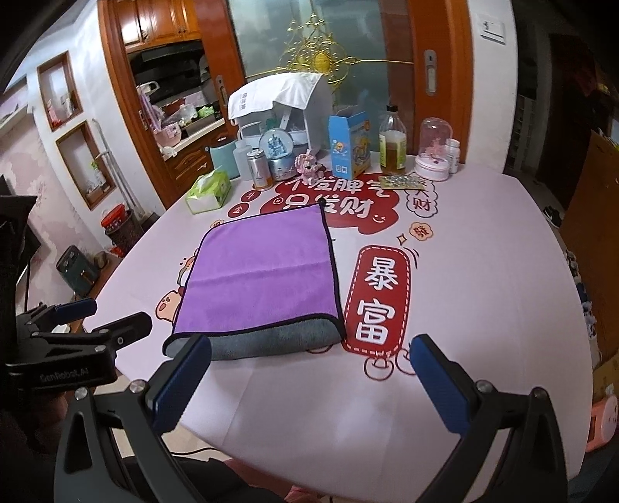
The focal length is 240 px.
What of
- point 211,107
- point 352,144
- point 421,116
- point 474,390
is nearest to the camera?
point 474,390

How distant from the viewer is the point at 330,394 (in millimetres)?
269

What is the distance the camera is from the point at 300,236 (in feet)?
1.54

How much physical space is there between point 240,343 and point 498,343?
0.39m

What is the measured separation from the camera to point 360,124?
1.718 ft

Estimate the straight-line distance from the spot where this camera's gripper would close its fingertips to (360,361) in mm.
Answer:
198

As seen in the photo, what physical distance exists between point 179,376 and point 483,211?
63.8 centimetres

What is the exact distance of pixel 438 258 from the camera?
0.39 metres

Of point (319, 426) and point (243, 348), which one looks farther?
point (243, 348)

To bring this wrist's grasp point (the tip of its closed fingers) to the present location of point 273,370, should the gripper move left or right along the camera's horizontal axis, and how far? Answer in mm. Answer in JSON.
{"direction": "left", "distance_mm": 52}

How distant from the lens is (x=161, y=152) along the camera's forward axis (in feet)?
3.88

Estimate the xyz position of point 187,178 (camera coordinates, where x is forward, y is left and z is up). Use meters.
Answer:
(1.470, 0.902, 0.639)

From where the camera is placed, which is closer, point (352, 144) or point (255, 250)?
point (255, 250)

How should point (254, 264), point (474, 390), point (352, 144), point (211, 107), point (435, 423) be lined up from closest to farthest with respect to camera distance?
point (474, 390) → point (435, 423) → point (254, 264) → point (352, 144) → point (211, 107)

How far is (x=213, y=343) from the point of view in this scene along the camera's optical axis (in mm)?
323

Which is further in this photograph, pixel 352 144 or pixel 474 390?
pixel 352 144

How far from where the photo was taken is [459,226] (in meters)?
0.43

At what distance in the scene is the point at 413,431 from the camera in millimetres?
216

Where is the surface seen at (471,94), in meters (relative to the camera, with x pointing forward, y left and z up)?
(0.452, -0.492, 0.526)

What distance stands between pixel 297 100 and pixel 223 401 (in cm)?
70.2

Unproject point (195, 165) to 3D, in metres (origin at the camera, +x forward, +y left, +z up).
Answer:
(1.516, 0.872, 0.758)

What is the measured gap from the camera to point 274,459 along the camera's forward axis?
216mm

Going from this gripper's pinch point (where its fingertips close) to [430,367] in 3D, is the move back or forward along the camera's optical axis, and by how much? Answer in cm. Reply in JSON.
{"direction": "back", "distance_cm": 4.0}

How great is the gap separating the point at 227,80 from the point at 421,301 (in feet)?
3.30

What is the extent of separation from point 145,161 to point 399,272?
1530 mm

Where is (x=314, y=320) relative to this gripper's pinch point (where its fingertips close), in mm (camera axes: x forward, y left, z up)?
(195, -4, -39)

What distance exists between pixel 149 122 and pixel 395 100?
1396 mm
